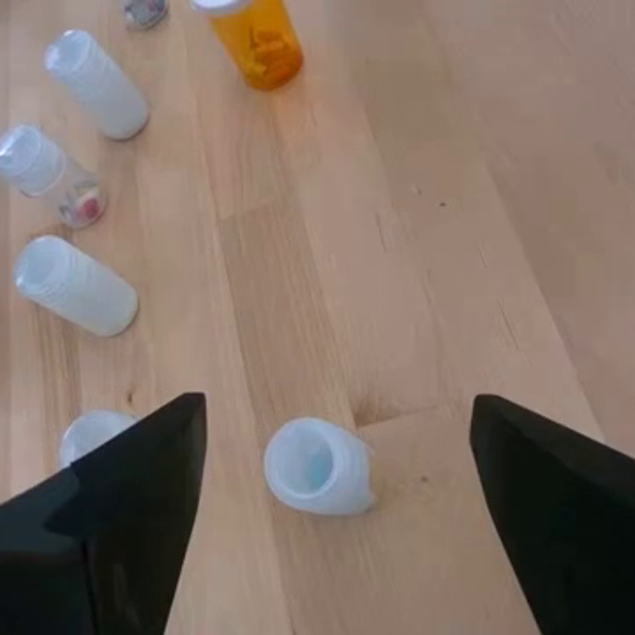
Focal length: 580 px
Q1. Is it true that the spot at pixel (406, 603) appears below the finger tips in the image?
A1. Yes

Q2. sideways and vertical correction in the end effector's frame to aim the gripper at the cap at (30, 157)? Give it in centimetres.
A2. Left by 14.9 cm, up by 2.9 cm

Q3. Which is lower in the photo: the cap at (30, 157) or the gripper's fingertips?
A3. The gripper's fingertips

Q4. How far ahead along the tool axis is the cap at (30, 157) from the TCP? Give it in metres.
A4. 0.214 m

